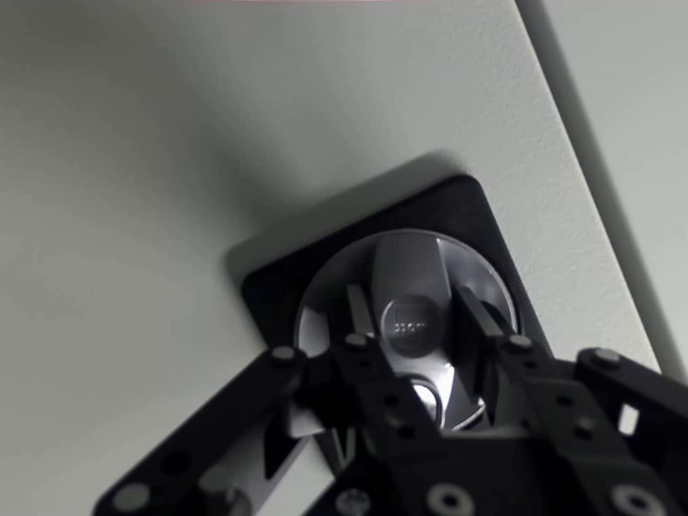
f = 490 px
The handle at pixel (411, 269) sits 6.3 in from the camera.
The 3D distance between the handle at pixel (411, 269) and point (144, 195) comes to 3.5 in.
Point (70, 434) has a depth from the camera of 6.6 in.
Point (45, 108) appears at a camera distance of 5.9 in.
